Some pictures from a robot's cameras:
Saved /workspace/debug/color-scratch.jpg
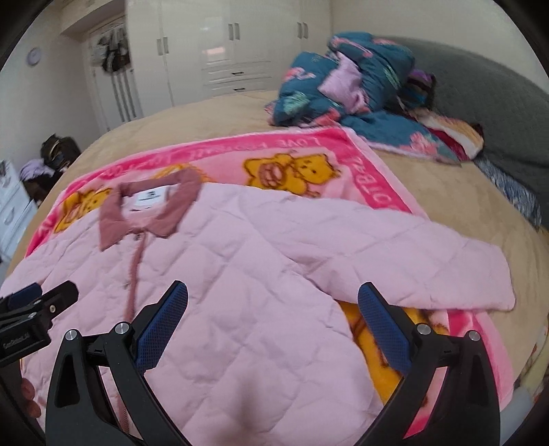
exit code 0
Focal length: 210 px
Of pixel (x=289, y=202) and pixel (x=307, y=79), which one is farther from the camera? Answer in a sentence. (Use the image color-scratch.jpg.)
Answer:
Checking pixel (x=307, y=79) against pixel (x=289, y=202), the farther from the camera turns out to be pixel (x=307, y=79).
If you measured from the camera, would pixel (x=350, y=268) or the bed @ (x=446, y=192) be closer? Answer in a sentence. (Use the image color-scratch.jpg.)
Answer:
Checking pixel (x=350, y=268) against the bed @ (x=446, y=192), the one with less depth is pixel (x=350, y=268).
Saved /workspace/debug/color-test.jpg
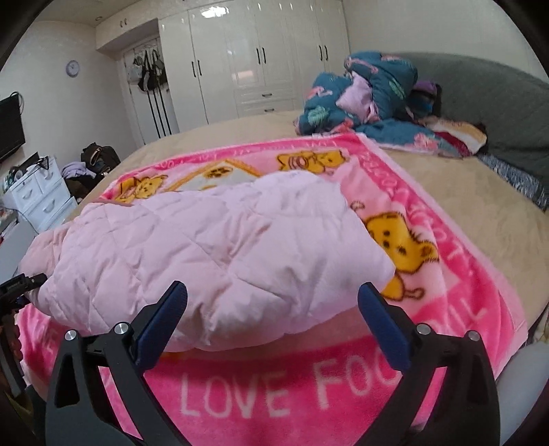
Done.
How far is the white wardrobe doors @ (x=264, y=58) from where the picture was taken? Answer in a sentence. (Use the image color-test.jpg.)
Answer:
The white wardrobe doors @ (x=264, y=58) is at a depth of 198.9 centimeters.
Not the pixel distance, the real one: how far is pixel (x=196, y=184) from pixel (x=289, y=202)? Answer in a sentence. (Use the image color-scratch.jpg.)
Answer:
A straight line from pixel (x=196, y=184) to pixel (x=289, y=202) would be 17.3 centimeters long.
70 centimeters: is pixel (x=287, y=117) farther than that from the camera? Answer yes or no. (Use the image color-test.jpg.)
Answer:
yes
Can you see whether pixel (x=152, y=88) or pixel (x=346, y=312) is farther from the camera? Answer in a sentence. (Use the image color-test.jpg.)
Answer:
Comparing pixel (x=152, y=88) with pixel (x=346, y=312), the object at greater depth is pixel (x=152, y=88).
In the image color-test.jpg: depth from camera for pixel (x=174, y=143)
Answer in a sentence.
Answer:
The range from the camera to pixel (x=174, y=143) is 120.4 centimeters.
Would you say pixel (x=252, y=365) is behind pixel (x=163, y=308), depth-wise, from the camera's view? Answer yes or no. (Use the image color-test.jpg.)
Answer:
yes
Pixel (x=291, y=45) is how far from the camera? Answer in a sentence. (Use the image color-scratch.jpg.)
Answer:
From the lens, pixel (x=291, y=45) is about 181.7 centimeters away.
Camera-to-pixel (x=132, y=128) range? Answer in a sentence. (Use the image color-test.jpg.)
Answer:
Relative to the camera, pixel (x=132, y=128) sits at a depth of 265.9 centimeters.
